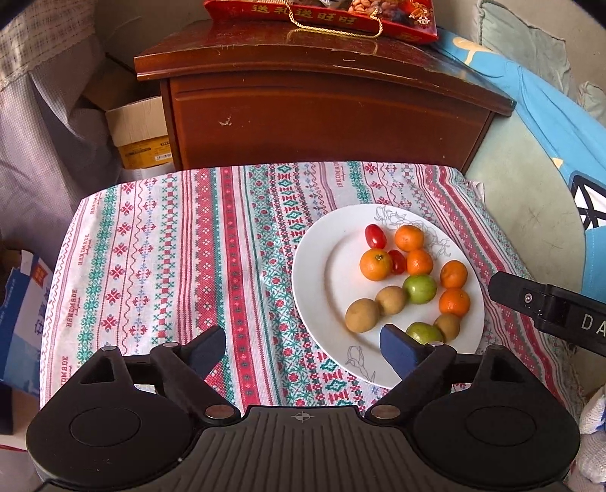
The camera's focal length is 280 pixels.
The patterned cloth at (170, 265) appears at a camera distance of 259 millimeters.
The dark wooden cabinet at (322, 113) appears at a camera distance of 304 millimeters.
The distance between the lens and the white plate at (314, 272) is 260 millimeters.
